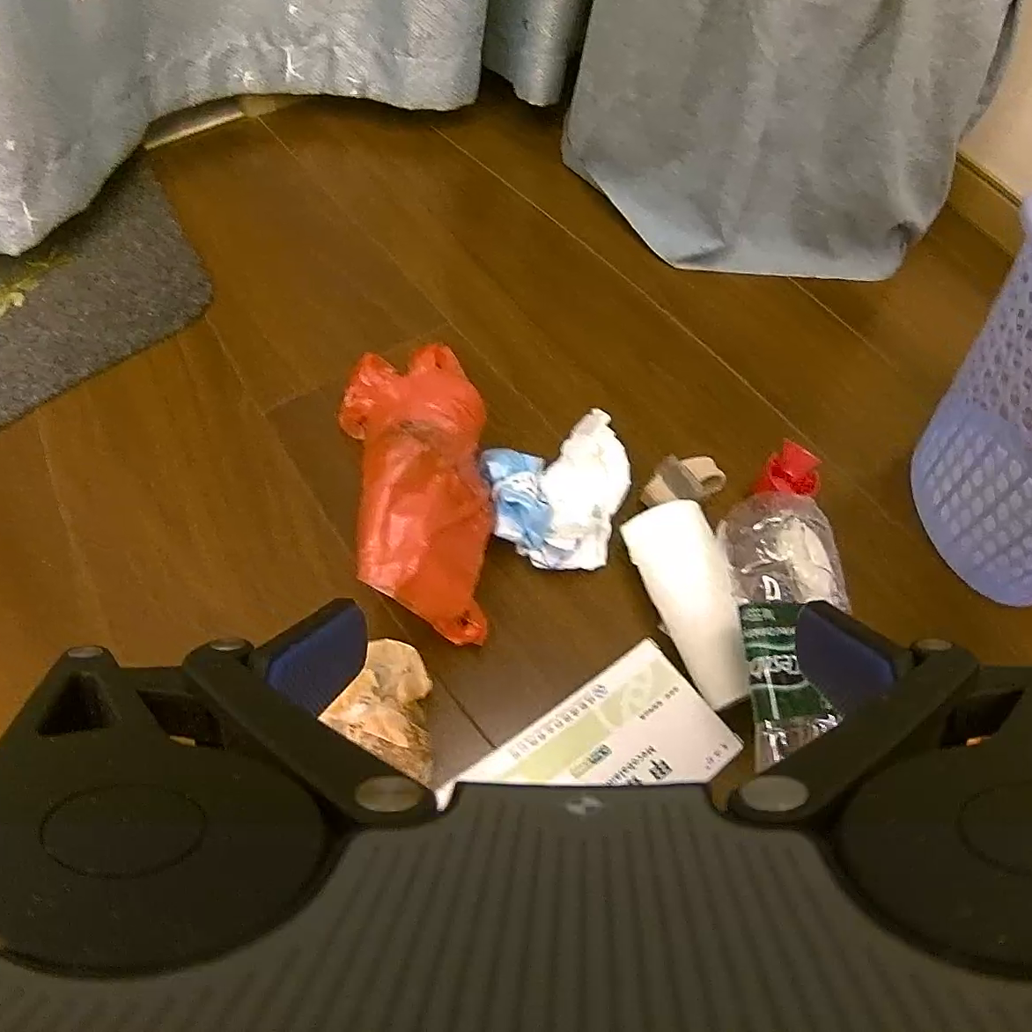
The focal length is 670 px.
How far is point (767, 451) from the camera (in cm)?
39.4
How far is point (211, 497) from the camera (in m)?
0.293
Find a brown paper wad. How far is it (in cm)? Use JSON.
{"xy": [385, 711], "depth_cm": 23.2}
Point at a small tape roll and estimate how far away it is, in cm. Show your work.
Location: (678, 482)
Edge pixels: (647, 482), (725, 475)
Size in the image = sqrt((725 - 647)^2 + (482 - 475)^2) = 78 px
Actual size ≈ 4.3 cm
Depth = focal length * actual size / size in the image = 670 * 4.3 / 78 = 36.9 cm
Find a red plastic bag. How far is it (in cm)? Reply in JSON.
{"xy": [418, 494], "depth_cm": 26.1}
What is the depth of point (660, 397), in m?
0.398
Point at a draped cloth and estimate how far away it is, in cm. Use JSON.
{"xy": [776, 107], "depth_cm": 42.3}
